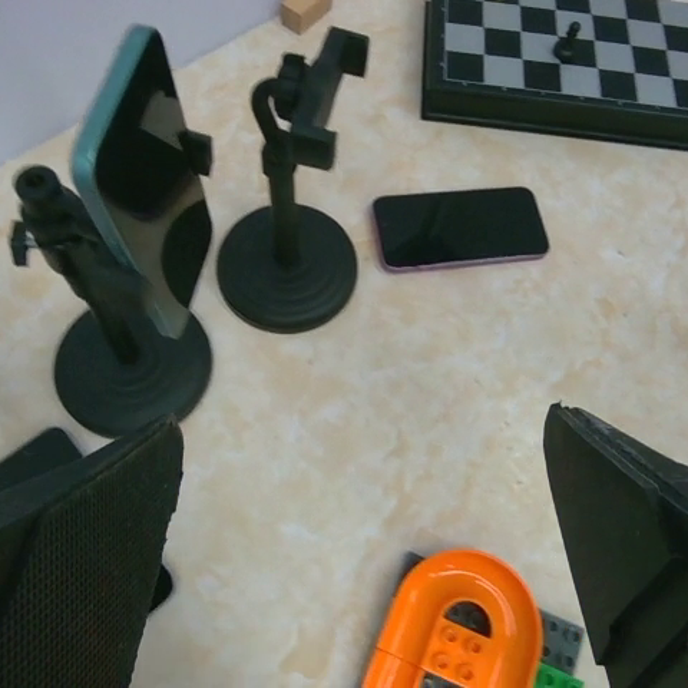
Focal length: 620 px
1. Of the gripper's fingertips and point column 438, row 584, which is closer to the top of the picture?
The gripper's fingertips are nearer the top of the picture than point column 438, row 584.
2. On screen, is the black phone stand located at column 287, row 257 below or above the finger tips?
In the frame, the black phone stand located at column 287, row 257 is above the finger tips.
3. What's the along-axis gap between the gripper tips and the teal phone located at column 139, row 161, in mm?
121 mm ahead.
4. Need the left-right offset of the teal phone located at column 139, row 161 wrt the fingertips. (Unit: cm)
Approximately 8.8 cm left.
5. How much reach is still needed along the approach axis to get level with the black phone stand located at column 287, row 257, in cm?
27.4 cm in the pointing direction.
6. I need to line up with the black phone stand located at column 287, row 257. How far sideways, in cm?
Approximately 6.4 cm left.
